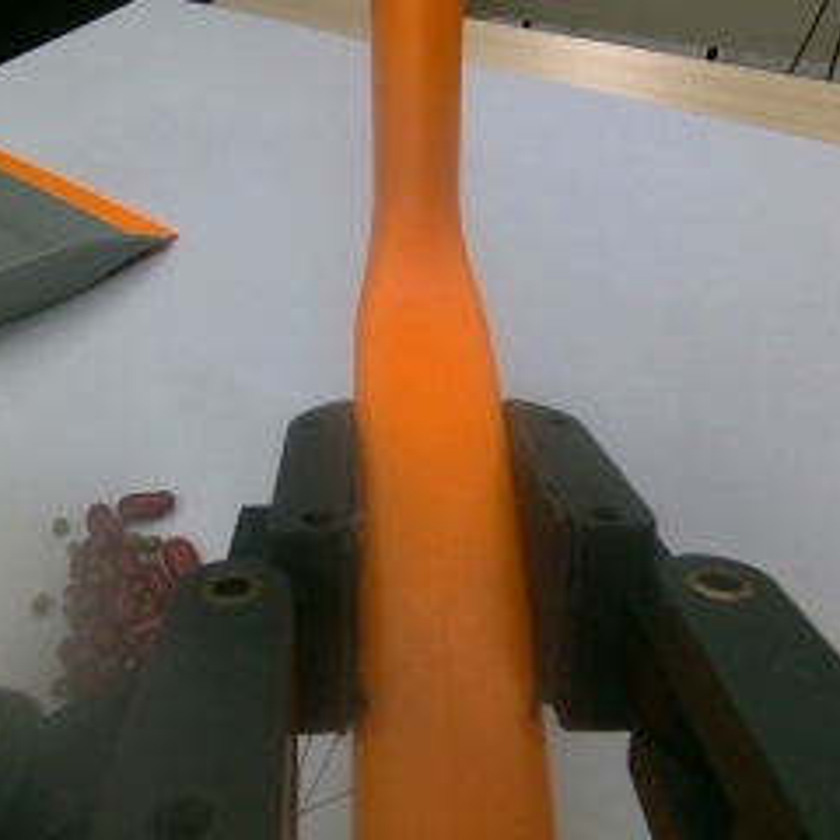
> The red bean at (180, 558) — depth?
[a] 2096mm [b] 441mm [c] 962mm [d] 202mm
[d]
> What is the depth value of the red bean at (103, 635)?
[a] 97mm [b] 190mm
[b]
